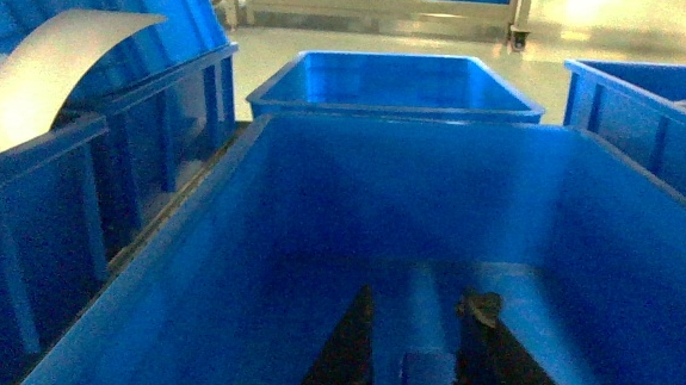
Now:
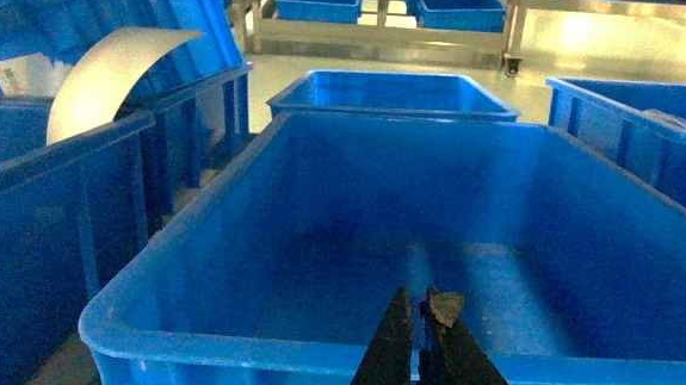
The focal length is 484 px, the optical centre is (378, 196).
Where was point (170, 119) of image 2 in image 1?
[132, 118]
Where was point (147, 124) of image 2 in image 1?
[97, 132]
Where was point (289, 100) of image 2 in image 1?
[273, 95]
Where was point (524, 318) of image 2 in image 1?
[551, 367]
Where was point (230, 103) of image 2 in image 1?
[212, 89]
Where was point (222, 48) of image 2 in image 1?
[200, 28]
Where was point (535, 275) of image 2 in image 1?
[560, 307]
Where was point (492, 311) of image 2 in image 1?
hidden
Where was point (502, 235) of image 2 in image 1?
[522, 254]
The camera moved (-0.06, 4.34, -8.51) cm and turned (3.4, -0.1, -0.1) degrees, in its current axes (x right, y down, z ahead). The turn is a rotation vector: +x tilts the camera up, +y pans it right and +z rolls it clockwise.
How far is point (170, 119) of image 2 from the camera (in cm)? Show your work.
Match in image 1: (132, 118)
Lens distortion: small
Corrected for the turn = (132, 118) rotated by (-3.4, 0.1, 0.1) degrees = (135, 147)
Parallax in x = 135 - 170 = -35 px
Pixels from centre = 135 - 378 = -243 px
Depth = (focal length * move right - pixels from centre * move ahead) / parallax = (484 * (-0.06) - (-243) * (-8.51)) / (-35) = (-29.04 - 2067.93) / (-35) = -2096.97 / (-35) = 59.9 cm
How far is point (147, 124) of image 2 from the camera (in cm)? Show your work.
Match in image 1: (97, 132)
Lens distortion: small
Corrected for the turn = (97, 132) rotated by (-3.4, 0.1, 0.1) degrees = (100, 161)
Parallax in x = 100 - 147 = -47 px
Pixels from centre = 100 - 378 = -278 px
Depth = (focal length * move right - pixels from centre * move ahead) / parallax = (484 * (-0.06) - (-278) * (-8.51)) / (-47) = (-29.04 - 2365.78) / (-47) = -2394.82 / (-47) = 51.0 cm
